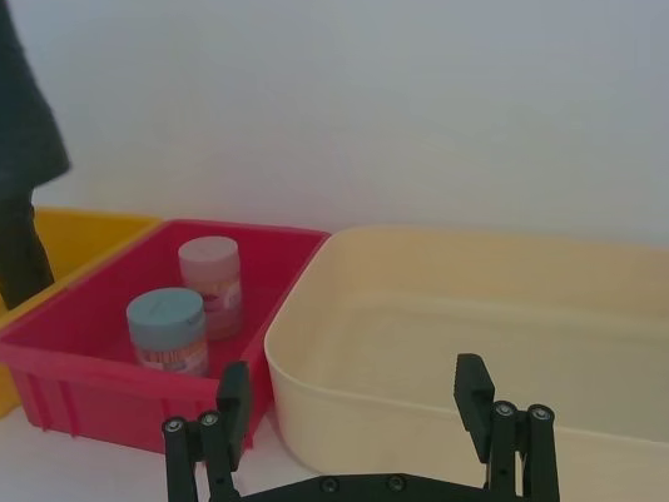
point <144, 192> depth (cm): 58
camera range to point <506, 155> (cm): 48
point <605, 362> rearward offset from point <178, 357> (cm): 9
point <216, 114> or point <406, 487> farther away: point <216, 114>
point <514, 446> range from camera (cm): 14
